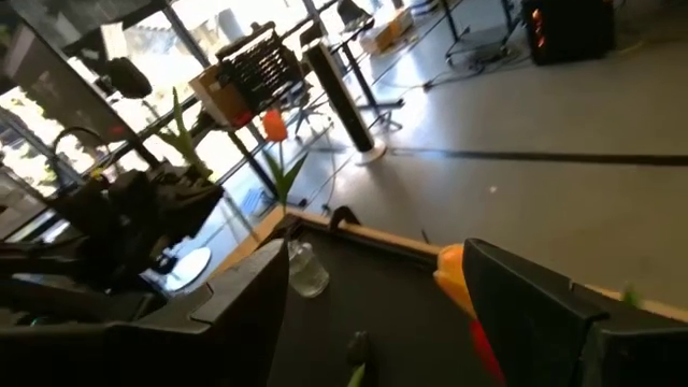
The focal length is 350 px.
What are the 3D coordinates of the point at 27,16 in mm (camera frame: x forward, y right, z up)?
(2639, -2455, 1336)

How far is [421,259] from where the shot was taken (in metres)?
0.568

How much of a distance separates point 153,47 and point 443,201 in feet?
9.753

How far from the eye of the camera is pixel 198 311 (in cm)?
6.2

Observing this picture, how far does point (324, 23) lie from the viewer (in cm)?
431.4

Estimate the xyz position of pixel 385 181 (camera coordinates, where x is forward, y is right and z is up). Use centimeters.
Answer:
(242.1, 24.0, 8.1)

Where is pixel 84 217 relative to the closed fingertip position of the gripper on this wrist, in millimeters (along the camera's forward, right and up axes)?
(355, -368, -15)

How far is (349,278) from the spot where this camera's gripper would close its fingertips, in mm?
539

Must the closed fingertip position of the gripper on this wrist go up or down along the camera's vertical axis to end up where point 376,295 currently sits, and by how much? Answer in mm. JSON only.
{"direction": "down", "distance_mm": 149}

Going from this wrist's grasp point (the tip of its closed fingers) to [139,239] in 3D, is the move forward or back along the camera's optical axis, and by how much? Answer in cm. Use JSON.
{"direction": "forward", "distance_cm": 31.0}

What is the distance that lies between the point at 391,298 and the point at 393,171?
195.1 centimetres

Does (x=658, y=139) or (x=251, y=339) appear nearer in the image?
(x=251, y=339)

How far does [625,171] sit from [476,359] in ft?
5.308

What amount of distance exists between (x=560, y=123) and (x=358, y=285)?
195.4cm

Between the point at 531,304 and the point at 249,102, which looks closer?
the point at 531,304

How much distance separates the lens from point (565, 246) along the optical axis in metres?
1.437

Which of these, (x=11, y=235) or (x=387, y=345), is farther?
(x=11, y=235)

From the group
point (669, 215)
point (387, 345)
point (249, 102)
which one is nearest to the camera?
point (387, 345)

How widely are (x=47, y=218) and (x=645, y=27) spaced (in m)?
4.452

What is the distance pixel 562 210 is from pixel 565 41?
1.501 meters

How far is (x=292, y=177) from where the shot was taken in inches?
21.76

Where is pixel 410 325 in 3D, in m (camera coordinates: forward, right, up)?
(0.504, 0.086, -0.191)

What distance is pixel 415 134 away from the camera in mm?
2698

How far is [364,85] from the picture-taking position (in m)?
3.267

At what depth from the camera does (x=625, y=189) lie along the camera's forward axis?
4.945 feet

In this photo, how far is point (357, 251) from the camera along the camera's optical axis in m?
0.679

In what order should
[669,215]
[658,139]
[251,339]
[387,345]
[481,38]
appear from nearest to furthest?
[251,339] → [387,345] → [669,215] → [658,139] → [481,38]
